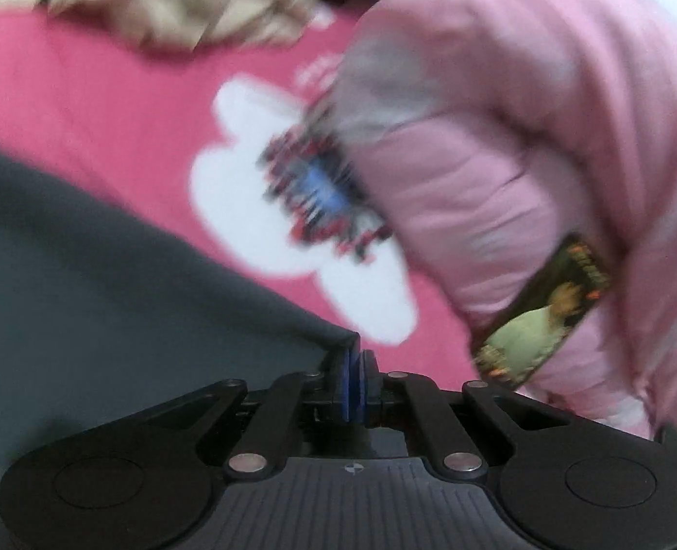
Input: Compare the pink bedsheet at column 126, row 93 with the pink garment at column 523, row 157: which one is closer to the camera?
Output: pink bedsheet
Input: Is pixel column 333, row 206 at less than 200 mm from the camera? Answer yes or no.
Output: No
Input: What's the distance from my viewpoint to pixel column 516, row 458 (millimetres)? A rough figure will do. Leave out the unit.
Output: 58
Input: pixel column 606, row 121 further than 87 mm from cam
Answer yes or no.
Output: Yes
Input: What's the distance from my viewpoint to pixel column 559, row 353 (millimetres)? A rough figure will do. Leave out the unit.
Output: 309
